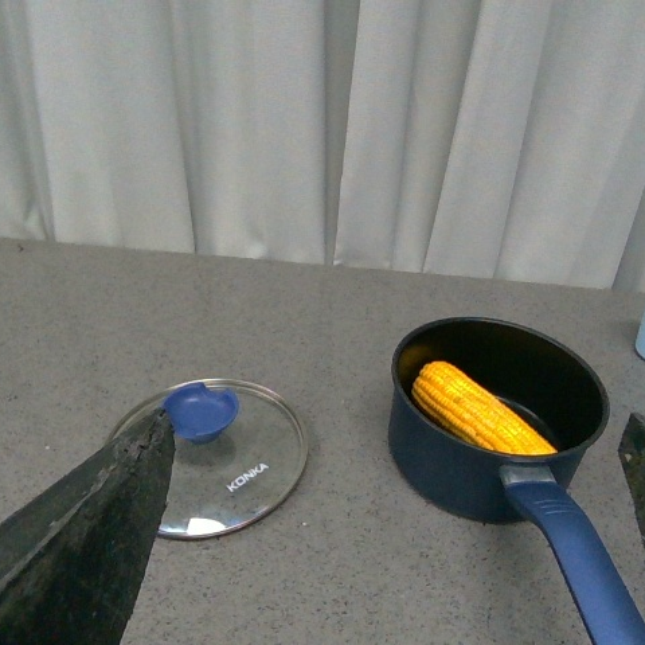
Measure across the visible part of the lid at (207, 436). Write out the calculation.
Actual span ≈ 12.4 cm
Opposite edges: (181, 384), (251, 522)
Apparent span = √((251 − 181)² + (522 − 384)²) = 155 px
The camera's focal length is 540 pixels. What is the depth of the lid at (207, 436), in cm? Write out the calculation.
Depth = focal length × actual span ÷ apparent span = 540 × 12.4 ÷ 155 = 43.2 cm
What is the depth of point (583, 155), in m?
0.638
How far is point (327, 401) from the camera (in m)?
0.518
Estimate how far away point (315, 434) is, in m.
0.480
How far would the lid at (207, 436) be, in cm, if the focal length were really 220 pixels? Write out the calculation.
Depth = focal length × actual span ÷ apparent span = 220 × 12.4 ÷ 155 = 17.6 cm
